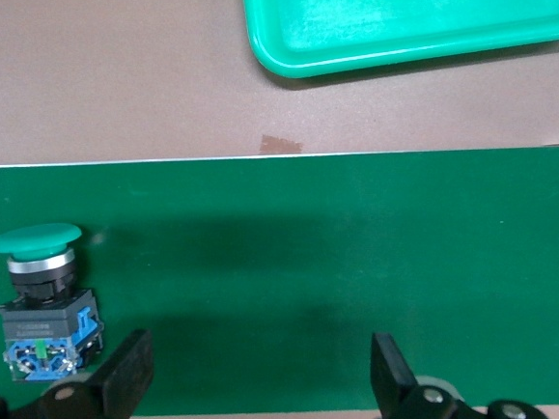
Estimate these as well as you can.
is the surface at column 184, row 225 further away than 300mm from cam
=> No.
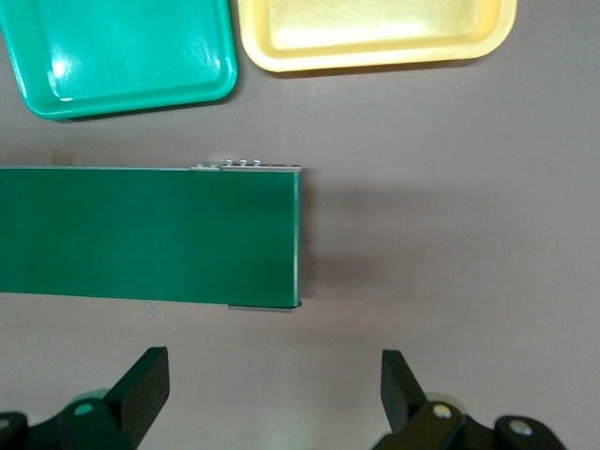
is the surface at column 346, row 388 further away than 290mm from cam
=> Yes.
